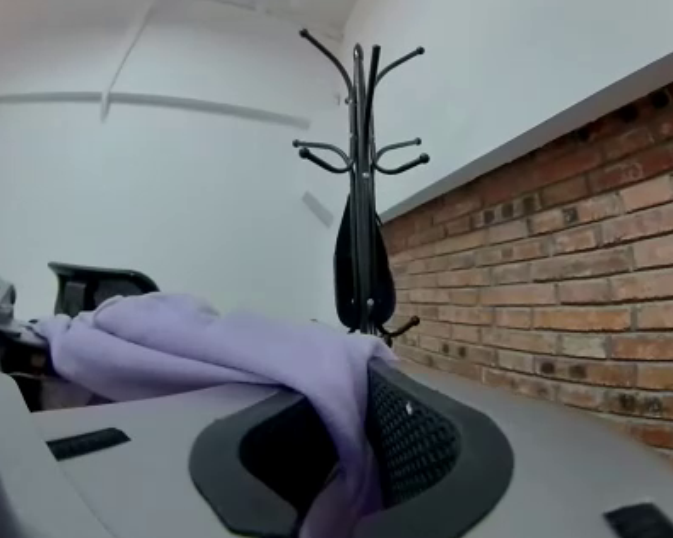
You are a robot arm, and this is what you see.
Question: How far are the surface at (x=320, y=70) and the surface at (x=420, y=5) from each other? Roughly is fine.
Answer: 96 centimeters

Question: Checking: how far is the surface at (x=447, y=95) from my camera right now? Roughly is fine.
Answer: 60 centimeters

Question: What's the range from the camera to the surface at (x=320, y=70)? Roughly is fine.
Answer: 144 centimeters

Question: depth check: the surface at (x=135, y=240) vs the surface at (x=488, y=90), which is farther
Answer: the surface at (x=135, y=240)

Question: The surface at (x=228, y=61) from the surface at (x=447, y=95), distance? Roughly is fine.
Answer: 141 centimeters

Question: Straight-line distance, the surface at (x=485, y=39) to the surface at (x=135, y=240)? Roughly is fine.
Answer: 158 centimeters

Question: Determine whether the surface at (x=228, y=61) is positioned at a distance of less than 50 centimeters from the camera. True or false?
Answer: false

Question: i need the depth for the surface at (x=485, y=39)
Roughly is fine.
Answer: 45 centimeters

